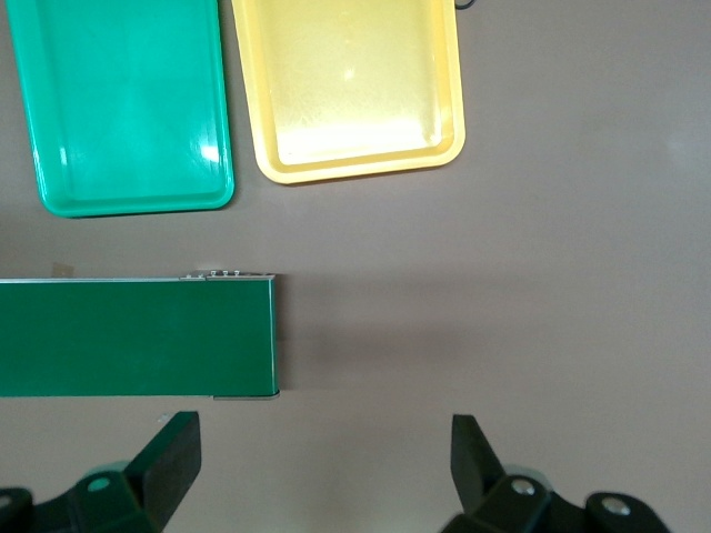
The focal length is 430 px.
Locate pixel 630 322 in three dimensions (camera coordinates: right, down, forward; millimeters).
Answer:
(383, 77, 600)

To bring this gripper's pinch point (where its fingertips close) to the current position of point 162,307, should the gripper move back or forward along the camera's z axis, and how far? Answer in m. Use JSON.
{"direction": "forward", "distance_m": 0.363}

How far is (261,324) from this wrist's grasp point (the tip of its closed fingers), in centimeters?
38.6

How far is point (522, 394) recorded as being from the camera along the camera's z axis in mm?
616

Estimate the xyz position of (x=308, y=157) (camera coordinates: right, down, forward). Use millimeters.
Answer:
(-66, -146, 566)

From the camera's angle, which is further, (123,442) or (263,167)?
(123,442)

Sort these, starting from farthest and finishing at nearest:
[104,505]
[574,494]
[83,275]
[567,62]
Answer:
[574,494] → [83,275] → [567,62] → [104,505]

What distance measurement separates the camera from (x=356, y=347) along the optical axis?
60.5 centimetres

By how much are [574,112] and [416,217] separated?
0.246 meters

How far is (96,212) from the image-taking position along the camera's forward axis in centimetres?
55.6

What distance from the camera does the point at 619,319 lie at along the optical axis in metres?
0.600

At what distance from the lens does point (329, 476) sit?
635 mm

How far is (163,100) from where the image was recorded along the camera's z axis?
21.77 inches

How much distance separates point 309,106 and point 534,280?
38.3cm

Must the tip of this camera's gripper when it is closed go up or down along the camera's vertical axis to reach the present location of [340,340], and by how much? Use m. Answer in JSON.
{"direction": "down", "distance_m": 0.041}

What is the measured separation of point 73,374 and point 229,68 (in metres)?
0.437

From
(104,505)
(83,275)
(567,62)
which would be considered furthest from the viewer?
(83,275)

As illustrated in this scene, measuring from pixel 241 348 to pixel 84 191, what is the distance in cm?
30.1

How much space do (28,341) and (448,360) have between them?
0.546 m

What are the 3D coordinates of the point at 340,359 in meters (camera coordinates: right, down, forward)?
(-0.025, 0.128, 0.607)

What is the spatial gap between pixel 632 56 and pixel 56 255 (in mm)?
809

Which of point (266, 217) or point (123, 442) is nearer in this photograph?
point (266, 217)

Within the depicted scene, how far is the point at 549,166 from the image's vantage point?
1.861 ft

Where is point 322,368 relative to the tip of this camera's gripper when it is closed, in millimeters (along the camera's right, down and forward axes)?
(-40, 82, 446)

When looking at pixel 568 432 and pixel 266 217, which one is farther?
pixel 568 432

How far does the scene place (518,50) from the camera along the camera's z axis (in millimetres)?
544

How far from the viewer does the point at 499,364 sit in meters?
0.609
